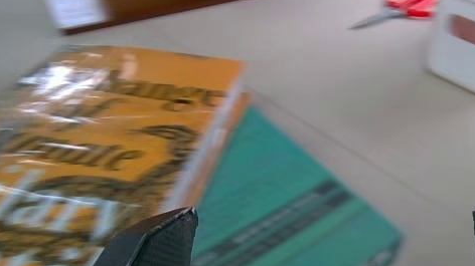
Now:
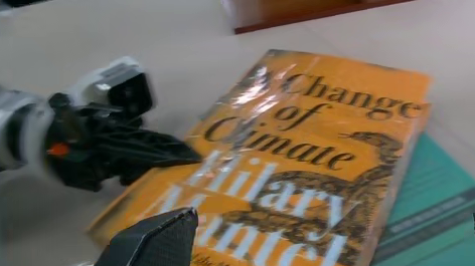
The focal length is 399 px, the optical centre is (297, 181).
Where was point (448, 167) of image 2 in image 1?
[300, 160]
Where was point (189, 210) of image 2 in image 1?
on the gripper
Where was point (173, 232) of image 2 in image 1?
on the gripper
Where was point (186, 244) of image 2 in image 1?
on the gripper
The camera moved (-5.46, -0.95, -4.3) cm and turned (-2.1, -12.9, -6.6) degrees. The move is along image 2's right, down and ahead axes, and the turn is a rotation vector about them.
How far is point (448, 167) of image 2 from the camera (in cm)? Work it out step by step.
Match in image 1: (300, 160)
Lens distortion: small
Without the rotation = (300, 160) rotated by (2.1, 12.9, 6.6) degrees = (395, 150)
Shift in x = 395 − 448 = -53 px
Pixels from centre = 395 − 297 = 98 px
Depth = (focal length × move right − pixels from centre × move ahead) ÷ shift = (399 × (-5.46) − 98 × (-4.3)) ÷ (-53) = (-2178.54 − (-421.4)) ÷ (-53) = -1757.14 ÷ (-53) = 33.2 cm
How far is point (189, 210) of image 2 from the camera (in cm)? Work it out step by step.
Match in image 1: it moves with the camera, so can't triangulate
Estimated depth ≈ 10.1 cm
